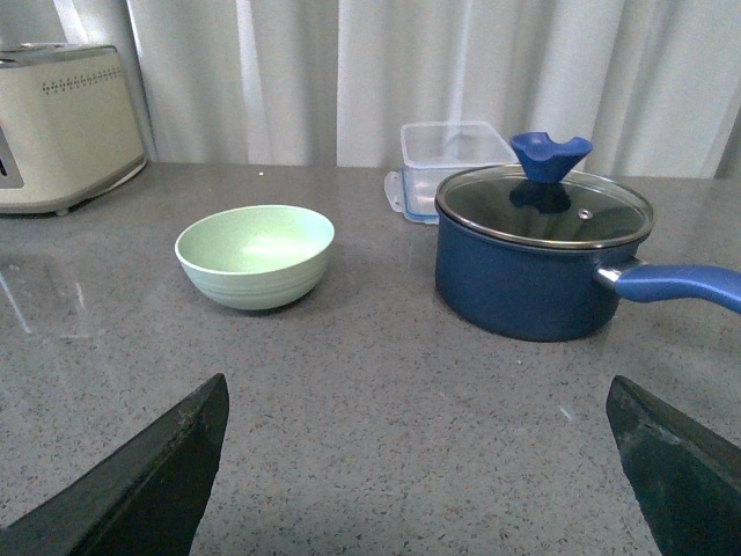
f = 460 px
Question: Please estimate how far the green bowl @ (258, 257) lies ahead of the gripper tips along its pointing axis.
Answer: 32.3 centimeters

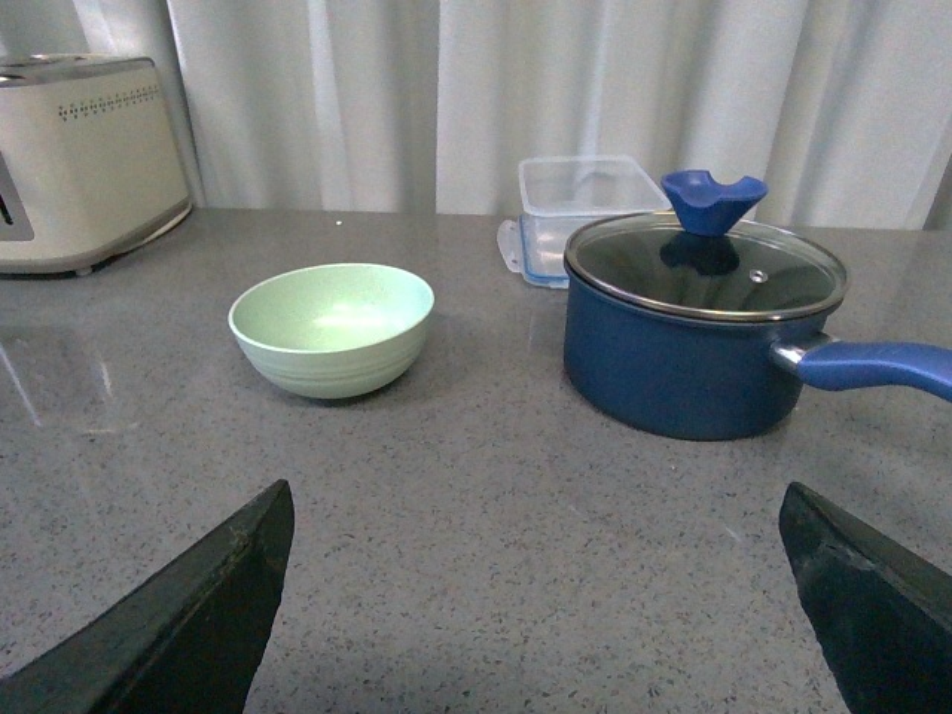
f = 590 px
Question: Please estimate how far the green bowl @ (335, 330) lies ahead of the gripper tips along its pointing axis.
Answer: 32.2 centimeters

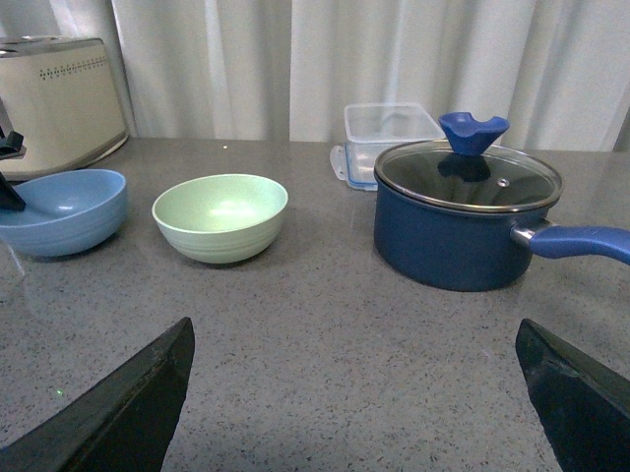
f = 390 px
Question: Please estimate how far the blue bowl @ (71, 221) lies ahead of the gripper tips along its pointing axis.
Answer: 24.3 centimeters

